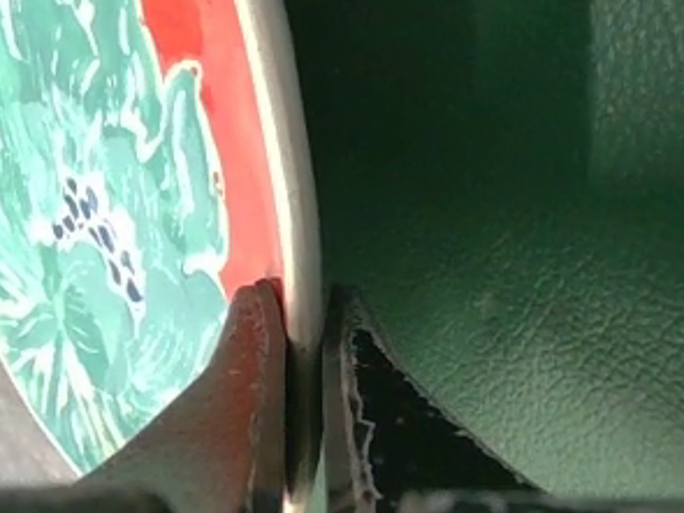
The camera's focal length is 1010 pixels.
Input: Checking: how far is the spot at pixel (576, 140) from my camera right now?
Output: The distance between the lens and the spot at pixel (576, 140) is 12.5 cm.
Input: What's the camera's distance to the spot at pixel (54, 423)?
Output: In this image, the depth of the spot at pixel (54, 423) is roughly 26.1 cm.
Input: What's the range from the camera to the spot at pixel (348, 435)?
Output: The estimated depth of the spot at pixel (348, 435) from the camera is 9.2 cm.
